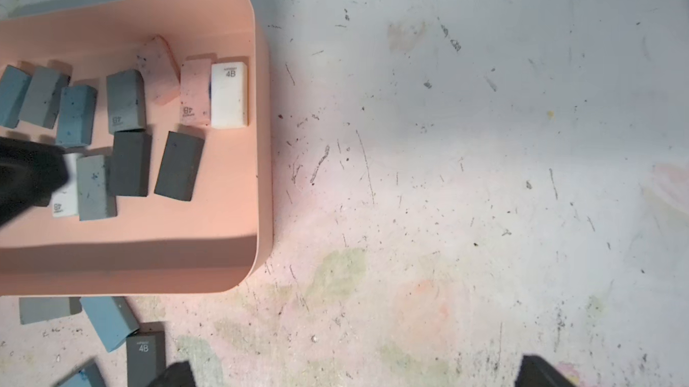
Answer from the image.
### With scissors working up from the picture's bottom, which of the dark grey rectangular rubber eraser located at <185, 147> or the blue eraser located at <107, 310> do they reach first?
the blue eraser

### If the photo is rotated 90 degrees clockwise, which ends up farther right: the blue eraser located at <107, 310> or the dark grey rectangular rubber eraser located at <185, 147>?
the dark grey rectangular rubber eraser

